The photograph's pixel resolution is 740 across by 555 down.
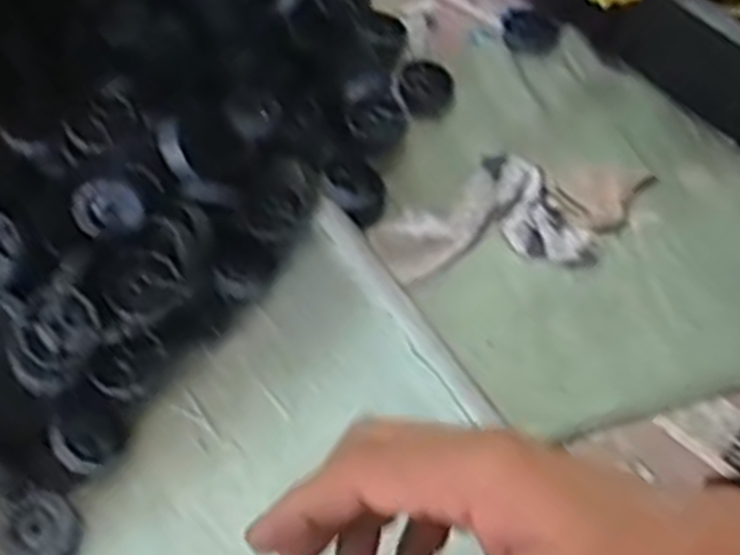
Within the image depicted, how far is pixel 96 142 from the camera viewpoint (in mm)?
524

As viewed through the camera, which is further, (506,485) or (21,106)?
(21,106)

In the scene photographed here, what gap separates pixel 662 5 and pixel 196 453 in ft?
1.226

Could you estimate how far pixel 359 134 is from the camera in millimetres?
586

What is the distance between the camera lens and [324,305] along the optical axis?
1.779 feet

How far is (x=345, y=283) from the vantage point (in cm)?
54.6

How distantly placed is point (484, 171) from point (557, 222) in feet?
0.203

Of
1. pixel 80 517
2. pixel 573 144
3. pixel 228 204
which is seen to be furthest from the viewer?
pixel 573 144

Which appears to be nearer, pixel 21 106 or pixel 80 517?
pixel 80 517

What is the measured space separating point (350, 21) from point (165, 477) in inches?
12.98

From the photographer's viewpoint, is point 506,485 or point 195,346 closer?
point 506,485

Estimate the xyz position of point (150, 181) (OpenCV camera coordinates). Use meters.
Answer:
(-0.124, -0.055, 0.511)

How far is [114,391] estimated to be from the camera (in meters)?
0.492

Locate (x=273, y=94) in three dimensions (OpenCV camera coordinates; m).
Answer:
(-0.062, -0.119, 0.579)

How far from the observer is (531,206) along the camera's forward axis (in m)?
0.552

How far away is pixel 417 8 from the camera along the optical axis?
2.143 feet

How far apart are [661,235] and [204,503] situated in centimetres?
30.5

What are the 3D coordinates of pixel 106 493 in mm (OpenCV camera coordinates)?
(-135, 108, 483)

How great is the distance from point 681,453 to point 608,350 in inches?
2.60

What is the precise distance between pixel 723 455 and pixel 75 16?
19.21 inches

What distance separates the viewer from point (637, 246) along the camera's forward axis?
553mm

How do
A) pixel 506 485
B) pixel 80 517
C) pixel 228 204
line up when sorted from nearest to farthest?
pixel 506 485, pixel 80 517, pixel 228 204

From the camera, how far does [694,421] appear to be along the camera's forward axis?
500mm
